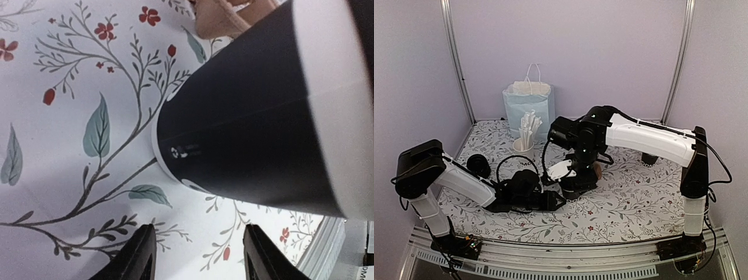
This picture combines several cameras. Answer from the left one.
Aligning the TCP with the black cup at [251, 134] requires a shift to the right.
